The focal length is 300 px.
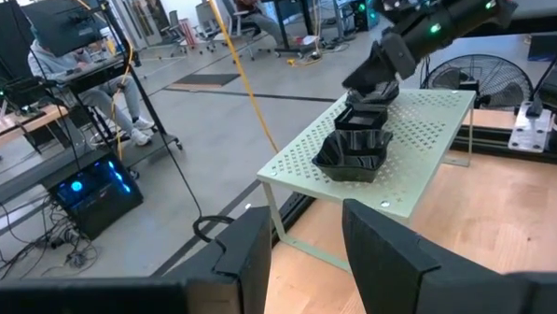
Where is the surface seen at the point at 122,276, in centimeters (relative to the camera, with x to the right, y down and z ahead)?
(-92.2, 70.4, 176.4)

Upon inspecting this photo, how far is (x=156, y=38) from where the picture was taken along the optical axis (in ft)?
19.757

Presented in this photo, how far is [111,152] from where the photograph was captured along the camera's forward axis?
7.199ft

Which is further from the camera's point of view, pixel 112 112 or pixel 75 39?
pixel 112 112

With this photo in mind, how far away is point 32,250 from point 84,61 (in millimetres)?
1523

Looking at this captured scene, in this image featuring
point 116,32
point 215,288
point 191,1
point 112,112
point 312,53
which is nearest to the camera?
point 215,288

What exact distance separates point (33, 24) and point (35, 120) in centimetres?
73.0

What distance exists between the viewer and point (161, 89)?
5.149 meters

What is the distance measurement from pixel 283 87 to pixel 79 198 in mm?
2461

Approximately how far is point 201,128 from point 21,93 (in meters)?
1.534

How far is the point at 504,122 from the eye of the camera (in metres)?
0.631

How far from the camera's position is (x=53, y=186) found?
1.957 meters

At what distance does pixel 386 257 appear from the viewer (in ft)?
0.235

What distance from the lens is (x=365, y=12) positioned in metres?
4.647

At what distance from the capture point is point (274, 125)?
2.889m

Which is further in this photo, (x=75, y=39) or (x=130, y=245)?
(x=75, y=39)

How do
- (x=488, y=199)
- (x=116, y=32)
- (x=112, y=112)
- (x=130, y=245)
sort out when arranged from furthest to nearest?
(x=112, y=112)
(x=116, y=32)
(x=130, y=245)
(x=488, y=199)

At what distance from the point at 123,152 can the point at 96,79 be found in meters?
0.805

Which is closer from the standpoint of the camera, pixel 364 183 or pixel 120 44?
pixel 364 183

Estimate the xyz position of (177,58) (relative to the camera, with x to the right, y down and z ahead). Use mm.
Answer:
(-2202, -2150, 6561)

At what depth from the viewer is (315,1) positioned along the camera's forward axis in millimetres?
4418

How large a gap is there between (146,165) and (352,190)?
288.0cm

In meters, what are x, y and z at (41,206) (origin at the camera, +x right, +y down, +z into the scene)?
(-1.784, 0.376, 2.234)
